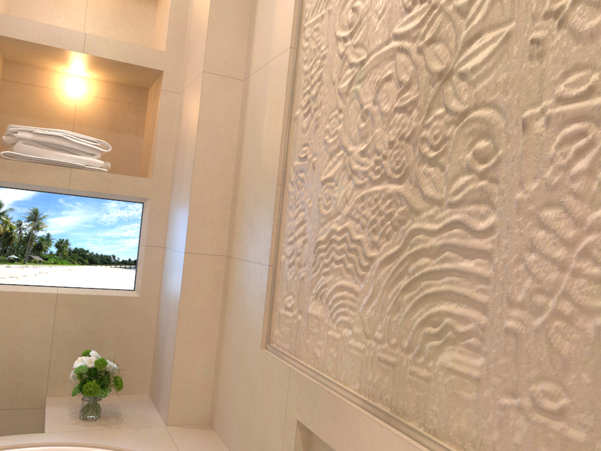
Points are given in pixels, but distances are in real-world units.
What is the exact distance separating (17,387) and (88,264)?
0.51 meters

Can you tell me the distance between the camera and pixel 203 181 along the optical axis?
6.28 feet

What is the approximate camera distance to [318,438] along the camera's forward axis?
1277mm

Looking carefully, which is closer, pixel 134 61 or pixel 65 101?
pixel 134 61

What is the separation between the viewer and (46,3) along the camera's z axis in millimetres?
2373

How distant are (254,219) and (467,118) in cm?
93

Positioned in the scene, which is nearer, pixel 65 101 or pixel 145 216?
pixel 145 216

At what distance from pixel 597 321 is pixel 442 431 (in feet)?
1.11

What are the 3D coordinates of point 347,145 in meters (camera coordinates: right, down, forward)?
(0.11, -0.19, 1.27)

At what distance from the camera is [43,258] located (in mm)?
2059

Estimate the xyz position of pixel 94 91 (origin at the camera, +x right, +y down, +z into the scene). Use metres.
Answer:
(-0.93, -0.60, 2.46)

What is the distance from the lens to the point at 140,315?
2.19m

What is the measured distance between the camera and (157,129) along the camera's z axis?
2212 millimetres

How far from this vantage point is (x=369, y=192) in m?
1.15

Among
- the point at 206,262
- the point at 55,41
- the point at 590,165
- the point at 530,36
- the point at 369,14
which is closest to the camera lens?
the point at 590,165

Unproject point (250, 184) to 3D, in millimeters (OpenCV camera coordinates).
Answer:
(-166, -136, 1788)

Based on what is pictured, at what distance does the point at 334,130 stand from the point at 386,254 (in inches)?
15.7

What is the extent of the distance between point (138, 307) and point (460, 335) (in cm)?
161

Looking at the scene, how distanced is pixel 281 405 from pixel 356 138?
2.30 feet

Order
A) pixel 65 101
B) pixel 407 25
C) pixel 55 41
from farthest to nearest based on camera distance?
pixel 65 101, pixel 55 41, pixel 407 25

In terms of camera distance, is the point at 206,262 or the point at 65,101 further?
the point at 65,101

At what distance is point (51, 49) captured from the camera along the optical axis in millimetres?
2077

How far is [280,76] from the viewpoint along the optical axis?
1636mm
